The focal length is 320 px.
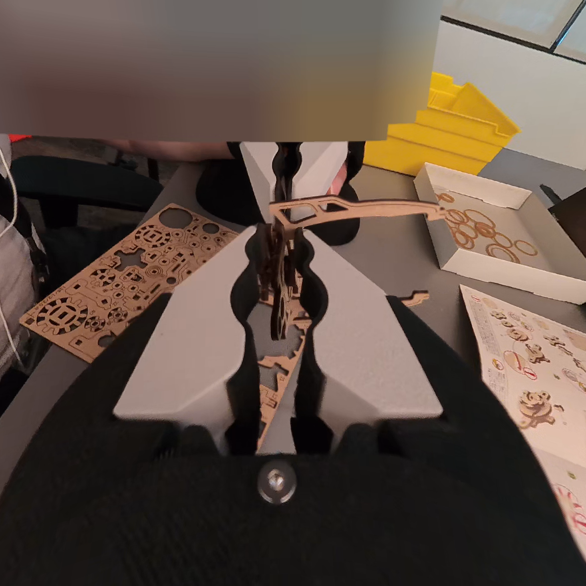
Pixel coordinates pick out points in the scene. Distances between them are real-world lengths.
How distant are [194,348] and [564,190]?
752 mm

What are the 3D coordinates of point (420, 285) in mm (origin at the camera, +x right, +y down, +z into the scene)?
(128, -12, 334)

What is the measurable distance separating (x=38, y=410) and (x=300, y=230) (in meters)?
0.186

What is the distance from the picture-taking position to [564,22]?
2.129 metres

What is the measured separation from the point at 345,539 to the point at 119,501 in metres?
0.033

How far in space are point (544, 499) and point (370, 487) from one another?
0.094 ft

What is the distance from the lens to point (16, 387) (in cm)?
30.4

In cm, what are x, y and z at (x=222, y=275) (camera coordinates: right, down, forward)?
(-2.3, -0.7, 10.1)

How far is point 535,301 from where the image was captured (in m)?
0.365

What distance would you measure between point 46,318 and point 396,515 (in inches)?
9.74

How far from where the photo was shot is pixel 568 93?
94.86 inches

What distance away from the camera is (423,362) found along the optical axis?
0.078 meters

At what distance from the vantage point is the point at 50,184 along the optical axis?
0.434 metres

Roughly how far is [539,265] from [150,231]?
0.450 m

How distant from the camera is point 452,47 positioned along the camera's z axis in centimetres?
222.4

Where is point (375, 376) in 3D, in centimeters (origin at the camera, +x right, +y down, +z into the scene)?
(1.8, 1.7, 7.4)

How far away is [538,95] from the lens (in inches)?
95.76

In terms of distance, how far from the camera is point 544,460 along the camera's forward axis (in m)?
0.250
